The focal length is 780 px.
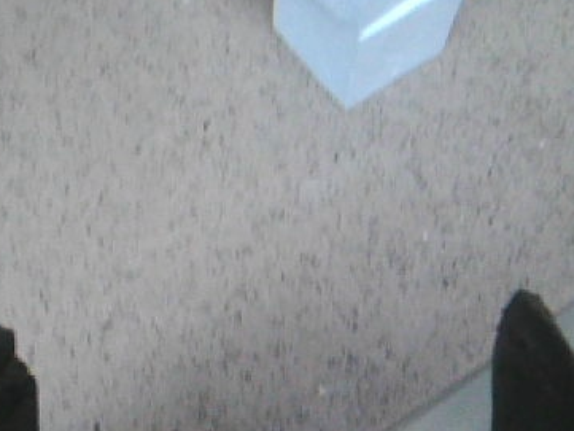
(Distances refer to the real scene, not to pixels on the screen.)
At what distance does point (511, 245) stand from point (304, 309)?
0.313ft

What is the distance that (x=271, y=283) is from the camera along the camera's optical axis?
12.97 inches

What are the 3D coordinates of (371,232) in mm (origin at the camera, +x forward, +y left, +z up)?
(340, -37, -8)

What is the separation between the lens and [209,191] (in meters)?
0.345

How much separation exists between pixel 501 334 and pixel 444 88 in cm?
27.4

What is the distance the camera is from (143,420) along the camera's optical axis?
0.305m

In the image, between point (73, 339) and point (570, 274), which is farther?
point (570, 274)

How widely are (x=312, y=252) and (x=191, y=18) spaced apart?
0.134 m

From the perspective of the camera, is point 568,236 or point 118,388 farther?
point 568,236

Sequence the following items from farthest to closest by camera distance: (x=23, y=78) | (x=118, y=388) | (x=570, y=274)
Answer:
(x=23, y=78) > (x=570, y=274) > (x=118, y=388)

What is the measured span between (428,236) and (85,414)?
0.527 ft

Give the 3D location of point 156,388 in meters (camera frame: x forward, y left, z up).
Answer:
(0.310, 0.052, -0.069)

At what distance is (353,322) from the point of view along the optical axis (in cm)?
32.4

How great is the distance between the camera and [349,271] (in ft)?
1.093

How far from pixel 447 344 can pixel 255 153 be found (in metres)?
0.119

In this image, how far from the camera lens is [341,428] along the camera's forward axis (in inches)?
12.08

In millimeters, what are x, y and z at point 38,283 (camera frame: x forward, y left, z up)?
(325, 103, -28)

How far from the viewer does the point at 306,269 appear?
0.333 meters

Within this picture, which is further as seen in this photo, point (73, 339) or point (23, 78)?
point (23, 78)

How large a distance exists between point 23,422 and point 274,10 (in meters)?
0.295

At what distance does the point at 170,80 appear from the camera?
1.203 ft

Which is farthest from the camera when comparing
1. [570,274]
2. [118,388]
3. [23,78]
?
[23,78]

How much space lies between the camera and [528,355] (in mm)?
103
